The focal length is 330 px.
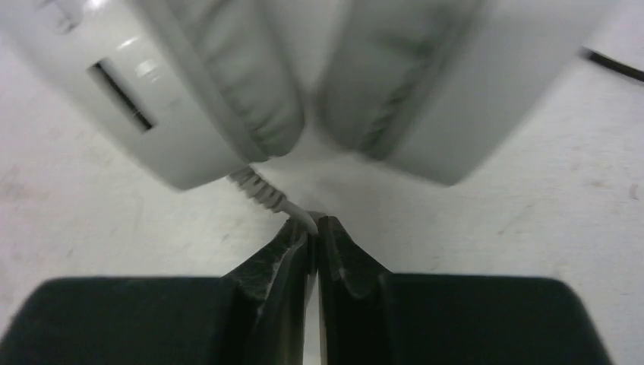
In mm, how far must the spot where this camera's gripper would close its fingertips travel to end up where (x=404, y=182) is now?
45

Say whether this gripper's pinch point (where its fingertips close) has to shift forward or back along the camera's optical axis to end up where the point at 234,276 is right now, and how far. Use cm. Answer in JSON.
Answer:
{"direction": "back", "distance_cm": 7.1}

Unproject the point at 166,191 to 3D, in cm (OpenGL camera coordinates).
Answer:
(-6.8, -0.4, -14.7)

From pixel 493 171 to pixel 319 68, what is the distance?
92 mm

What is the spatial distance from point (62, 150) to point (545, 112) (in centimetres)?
21.4

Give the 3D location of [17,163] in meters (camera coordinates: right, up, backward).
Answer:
(-0.131, 0.008, -0.142)

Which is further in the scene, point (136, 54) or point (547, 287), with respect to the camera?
point (136, 54)

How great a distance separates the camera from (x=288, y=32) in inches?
5.38

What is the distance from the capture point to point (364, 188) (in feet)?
0.492

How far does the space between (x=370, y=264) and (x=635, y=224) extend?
15.7 centimetres

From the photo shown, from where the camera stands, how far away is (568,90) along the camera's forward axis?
5.74 inches

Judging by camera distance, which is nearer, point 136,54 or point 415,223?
point 136,54

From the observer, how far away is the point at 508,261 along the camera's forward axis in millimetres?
159

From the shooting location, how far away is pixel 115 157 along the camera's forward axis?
0.143 meters

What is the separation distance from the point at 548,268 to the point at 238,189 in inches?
6.11

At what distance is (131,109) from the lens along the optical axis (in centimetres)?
8.7

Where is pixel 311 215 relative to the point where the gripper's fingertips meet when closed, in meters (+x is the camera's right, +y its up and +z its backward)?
(-0.001, 0.003, -0.002)

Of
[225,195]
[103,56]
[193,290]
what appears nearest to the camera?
[193,290]

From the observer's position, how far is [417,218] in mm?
154

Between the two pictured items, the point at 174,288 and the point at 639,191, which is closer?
the point at 174,288

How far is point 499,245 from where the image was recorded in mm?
158

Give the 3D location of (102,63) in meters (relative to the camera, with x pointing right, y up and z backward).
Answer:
(-0.053, 0.029, -0.080)

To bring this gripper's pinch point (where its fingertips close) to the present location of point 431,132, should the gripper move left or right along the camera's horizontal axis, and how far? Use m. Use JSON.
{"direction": "right", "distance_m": 0.036}

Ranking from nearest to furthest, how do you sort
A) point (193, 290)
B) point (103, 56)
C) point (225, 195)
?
point (193, 290) → point (103, 56) → point (225, 195)

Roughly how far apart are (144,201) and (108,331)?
13.0cm

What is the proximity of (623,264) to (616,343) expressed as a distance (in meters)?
0.044

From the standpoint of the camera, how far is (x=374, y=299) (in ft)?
0.130
